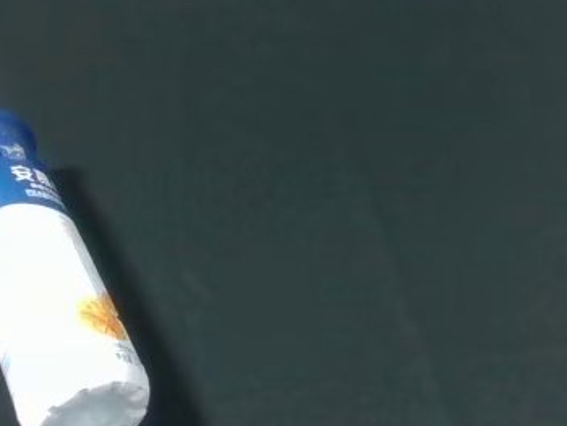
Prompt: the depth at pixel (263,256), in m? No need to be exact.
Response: Estimated at 0.50 m.

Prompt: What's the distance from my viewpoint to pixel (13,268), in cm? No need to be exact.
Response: 43 cm, roughly.

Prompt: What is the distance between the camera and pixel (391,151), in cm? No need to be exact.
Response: Somewhere near 54 cm.

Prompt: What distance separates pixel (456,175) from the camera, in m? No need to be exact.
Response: Maybe 0.53 m.

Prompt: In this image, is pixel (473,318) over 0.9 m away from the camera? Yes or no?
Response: No.

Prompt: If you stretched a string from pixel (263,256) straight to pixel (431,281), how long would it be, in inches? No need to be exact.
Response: My estimate is 3 in.

